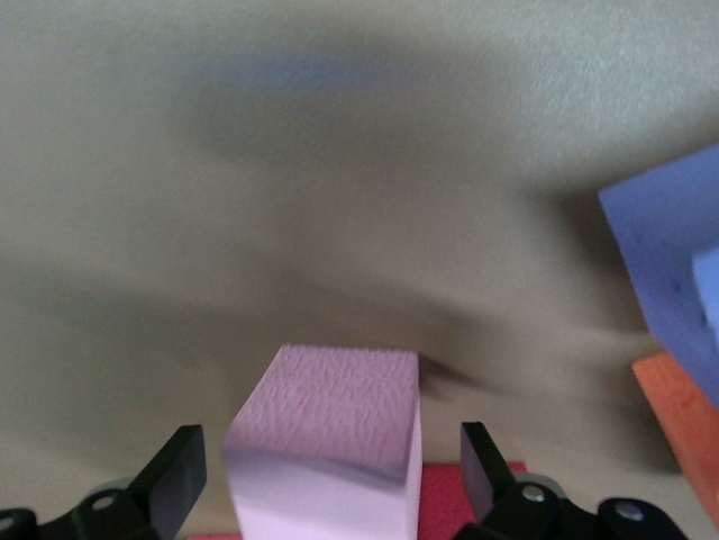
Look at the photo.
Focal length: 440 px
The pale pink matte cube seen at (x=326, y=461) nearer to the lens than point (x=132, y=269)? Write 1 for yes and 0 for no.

1

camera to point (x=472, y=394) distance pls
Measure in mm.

Roughly 179 mm from the viewpoint.

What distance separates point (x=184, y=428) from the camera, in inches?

The camera is 5.6 in from point (x=184, y=428).

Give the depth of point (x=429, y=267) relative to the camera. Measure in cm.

Estimated at 16.1 cm.

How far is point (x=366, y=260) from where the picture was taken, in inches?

About 6.5 in from the camera.

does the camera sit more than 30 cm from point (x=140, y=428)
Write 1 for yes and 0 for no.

0

